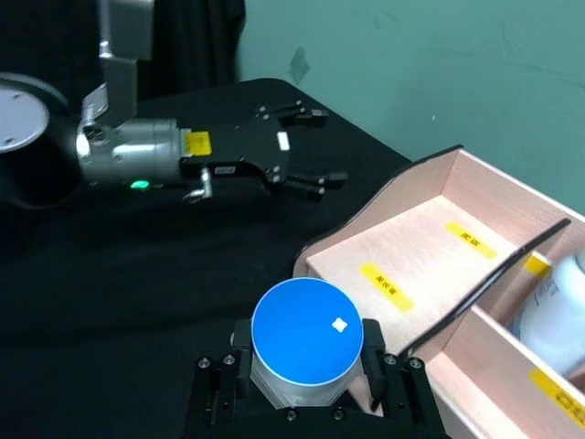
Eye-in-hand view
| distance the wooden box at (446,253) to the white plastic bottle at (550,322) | 10.6 centimetres |
